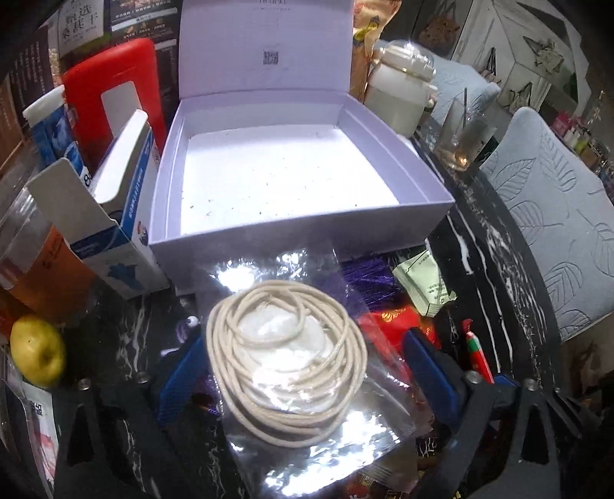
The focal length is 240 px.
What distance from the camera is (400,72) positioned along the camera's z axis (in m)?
0.223

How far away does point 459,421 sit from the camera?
0.049 metres

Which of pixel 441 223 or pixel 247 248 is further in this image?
pixel 441 223

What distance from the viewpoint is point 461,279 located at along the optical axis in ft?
0.640

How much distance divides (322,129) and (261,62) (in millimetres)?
127

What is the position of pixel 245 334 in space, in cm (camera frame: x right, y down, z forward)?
(-2.7, 3.3, 9.8)

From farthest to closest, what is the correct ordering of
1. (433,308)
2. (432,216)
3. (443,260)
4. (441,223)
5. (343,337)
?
(441,223) → (443,260) → (432,216) → (433,308) → (343,337)

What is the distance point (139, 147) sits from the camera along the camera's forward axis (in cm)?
11.3

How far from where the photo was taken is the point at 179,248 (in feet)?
0.367

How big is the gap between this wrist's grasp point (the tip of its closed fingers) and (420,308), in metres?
0.071

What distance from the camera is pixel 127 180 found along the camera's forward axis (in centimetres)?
9.5

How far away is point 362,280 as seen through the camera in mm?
170

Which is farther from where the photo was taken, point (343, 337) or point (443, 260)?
point (443, 260)

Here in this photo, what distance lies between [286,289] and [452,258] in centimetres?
18.4

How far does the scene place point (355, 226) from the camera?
0.484 feet

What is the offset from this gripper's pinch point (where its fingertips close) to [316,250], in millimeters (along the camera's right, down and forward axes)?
(7, -41, 21)

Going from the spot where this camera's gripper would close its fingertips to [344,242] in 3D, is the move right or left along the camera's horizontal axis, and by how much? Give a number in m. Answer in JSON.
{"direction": "right", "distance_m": 0.026}

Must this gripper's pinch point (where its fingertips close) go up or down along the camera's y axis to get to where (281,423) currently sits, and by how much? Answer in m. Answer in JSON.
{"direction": "down", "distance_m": 0.027}

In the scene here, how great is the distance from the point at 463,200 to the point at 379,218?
0.222m

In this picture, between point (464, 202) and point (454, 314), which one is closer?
point (454, 314)

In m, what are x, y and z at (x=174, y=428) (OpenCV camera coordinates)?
(-0.081, 0.105, 0.101)

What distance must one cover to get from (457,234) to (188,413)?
30.0cm

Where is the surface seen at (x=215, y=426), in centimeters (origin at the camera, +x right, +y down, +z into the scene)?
(-5.4, 10.0, 10.8)

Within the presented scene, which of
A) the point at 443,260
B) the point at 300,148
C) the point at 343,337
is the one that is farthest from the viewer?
the point at 300,148

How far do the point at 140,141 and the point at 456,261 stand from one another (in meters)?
0.293

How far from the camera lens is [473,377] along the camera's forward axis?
2.51 inches

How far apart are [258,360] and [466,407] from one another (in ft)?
0.272
